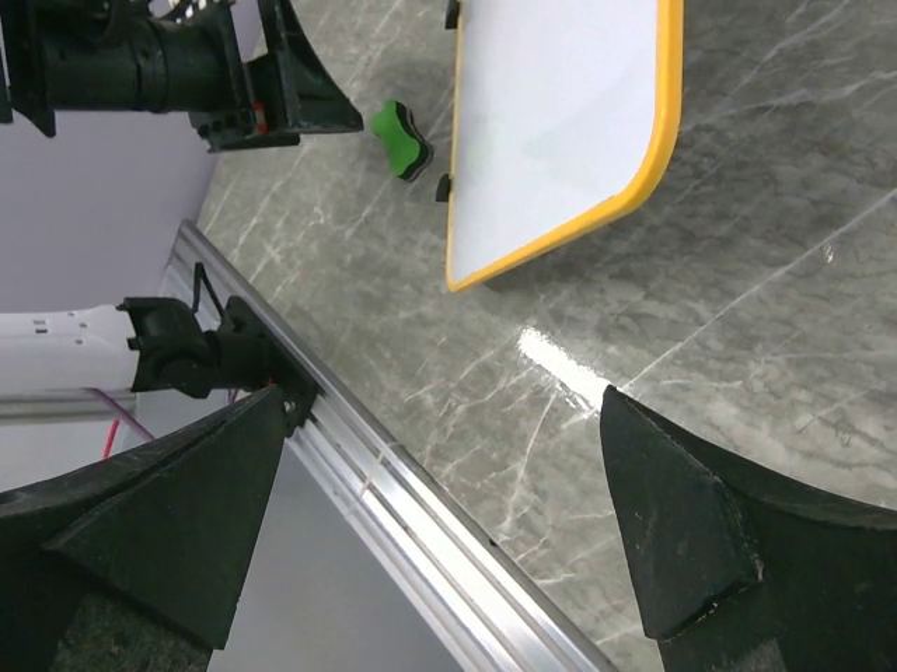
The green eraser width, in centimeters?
about 3.3 centimetres
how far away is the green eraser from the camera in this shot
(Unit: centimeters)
about 47.3 centimetres
